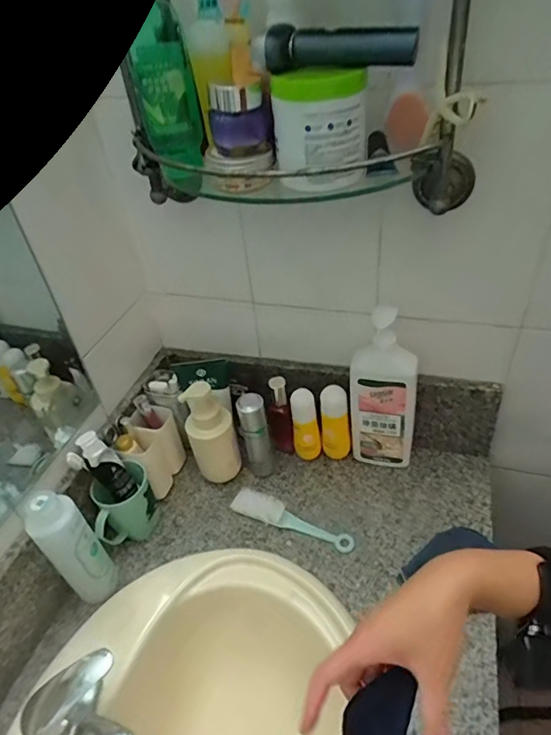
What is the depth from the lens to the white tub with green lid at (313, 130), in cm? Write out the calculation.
Opposite edges: (318, 69), (318, 192)
Actual span across the view ≈ 11.8 cm
Span in the image = 192 − 69 = 123 px
Focal length ≈ 480 px
Distance = focal length × actual span ÷ span in the image = 480 × 11.8 ÷ 123 = 46.0 cm
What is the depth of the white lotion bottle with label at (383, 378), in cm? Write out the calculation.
Opposite edges: (383, 306), (383, 466)
Actual span across the view ≈ 24.5 cm
Span in the image = 466 − 306 = 160 px
Distance = focal length × actual span ÷ span in the image = 480 × 24.5 ÷ 160 = 73.5 cm
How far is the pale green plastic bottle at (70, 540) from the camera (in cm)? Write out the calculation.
Opposite edges: (31, 494), (108, 597)
Actual span across the view ≈ 17.2 cm
Span in the image = √((108 − 31)² + (597 − 494)²) = 129 px
Distance = focal length × actual span ÷ span in the image = 480 × 17.2 ÷ 129 = 64.0 cm
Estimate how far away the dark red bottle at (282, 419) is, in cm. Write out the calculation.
Opposite edges: (274, 376), (285, 453)
Actual span across the view ≈ 13.2 cm
Span in the image = √((285 − 274)² + (453 − 376)²) = 78 px
Distance = focal length × actual span ÷ span in the image = 480 × 13.2 ÷ 78 = 81.2 cm
